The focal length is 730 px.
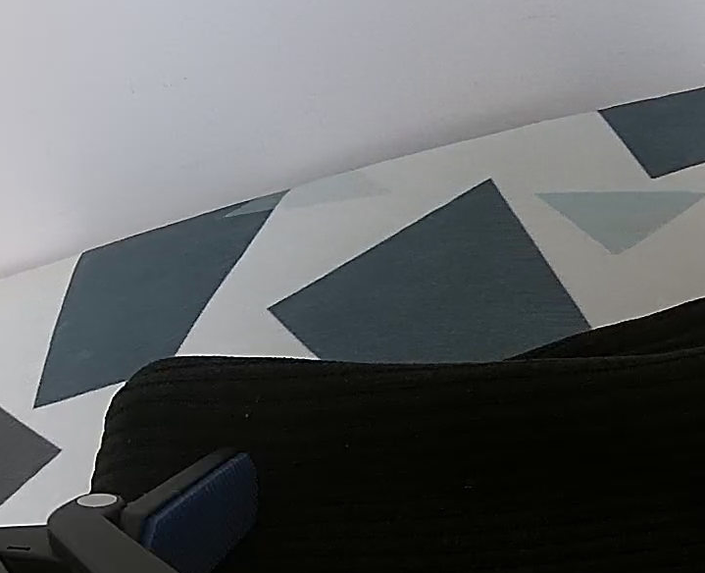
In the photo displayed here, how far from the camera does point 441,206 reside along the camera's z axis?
12.08 inches

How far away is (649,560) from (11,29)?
33.2 centimetres

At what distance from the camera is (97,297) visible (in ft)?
1.043

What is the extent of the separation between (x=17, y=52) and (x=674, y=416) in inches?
12.57

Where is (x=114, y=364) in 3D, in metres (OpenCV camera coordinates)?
(-0.094, 0.030, 0.274)

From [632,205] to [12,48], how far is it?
0.948 ft

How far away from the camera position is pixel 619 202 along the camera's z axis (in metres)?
0.279

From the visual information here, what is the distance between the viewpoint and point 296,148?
354mm

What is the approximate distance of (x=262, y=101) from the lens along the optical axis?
0.339 metres

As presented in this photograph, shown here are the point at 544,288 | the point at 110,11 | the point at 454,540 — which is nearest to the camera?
the point at 454,540

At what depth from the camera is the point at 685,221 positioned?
257 mm

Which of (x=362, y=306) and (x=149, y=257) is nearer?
(x=362, y=306)

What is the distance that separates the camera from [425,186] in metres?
0.325

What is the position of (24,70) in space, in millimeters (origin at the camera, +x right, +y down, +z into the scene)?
(-161, -101, 315)

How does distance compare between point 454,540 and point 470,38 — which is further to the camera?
point 470,38

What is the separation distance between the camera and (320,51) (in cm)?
32.8

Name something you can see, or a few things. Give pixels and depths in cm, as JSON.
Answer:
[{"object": "patterned tabletop", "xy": [386, 265], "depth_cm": 28.2}]

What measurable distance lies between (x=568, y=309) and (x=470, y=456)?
123 millimetres
